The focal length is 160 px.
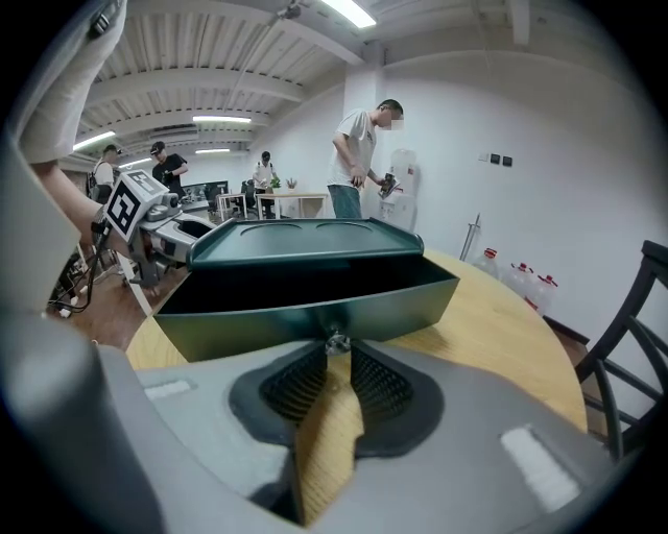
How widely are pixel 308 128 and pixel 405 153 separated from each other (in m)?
2.057

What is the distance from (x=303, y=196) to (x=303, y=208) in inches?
36.56

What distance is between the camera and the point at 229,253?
12.5cm

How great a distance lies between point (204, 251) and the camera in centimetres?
12.4

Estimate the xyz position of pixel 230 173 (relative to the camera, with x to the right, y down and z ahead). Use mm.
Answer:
(-4114, -3501, 4784)

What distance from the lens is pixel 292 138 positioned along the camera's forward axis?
2628 mm

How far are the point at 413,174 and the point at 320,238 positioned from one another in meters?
1.647

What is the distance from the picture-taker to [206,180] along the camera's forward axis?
4353 millimetres

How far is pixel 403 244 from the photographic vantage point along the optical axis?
0.575 ft

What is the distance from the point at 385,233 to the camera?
217mm

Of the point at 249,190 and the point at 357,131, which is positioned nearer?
the point at 357,131

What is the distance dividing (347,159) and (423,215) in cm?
103.5

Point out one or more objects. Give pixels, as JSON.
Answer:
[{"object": "drawer", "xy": [313, 311]}]

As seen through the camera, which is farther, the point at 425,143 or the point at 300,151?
the point at 300,151

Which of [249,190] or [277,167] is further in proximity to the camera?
[249,190]

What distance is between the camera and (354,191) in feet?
3.713

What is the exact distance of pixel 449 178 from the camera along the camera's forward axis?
1230mm

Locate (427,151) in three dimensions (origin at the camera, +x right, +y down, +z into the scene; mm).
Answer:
(887, -1155, 1269)
